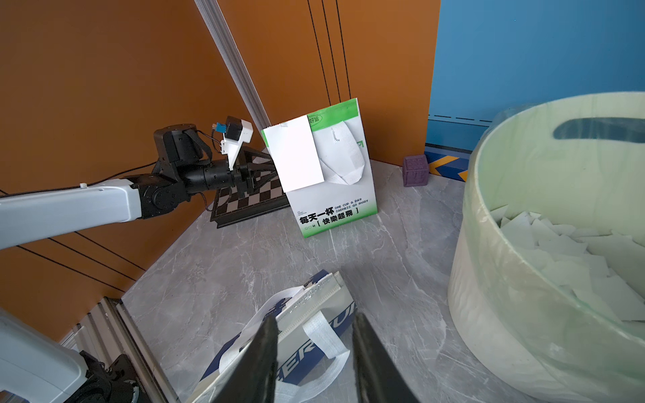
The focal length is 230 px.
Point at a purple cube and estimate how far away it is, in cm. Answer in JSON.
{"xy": [415, 163], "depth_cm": 58.1}
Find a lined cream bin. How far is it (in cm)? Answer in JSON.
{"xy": [569, 356], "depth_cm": 16.0}
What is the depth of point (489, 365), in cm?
33.8
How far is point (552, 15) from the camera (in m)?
0.327
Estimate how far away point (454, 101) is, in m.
0.479
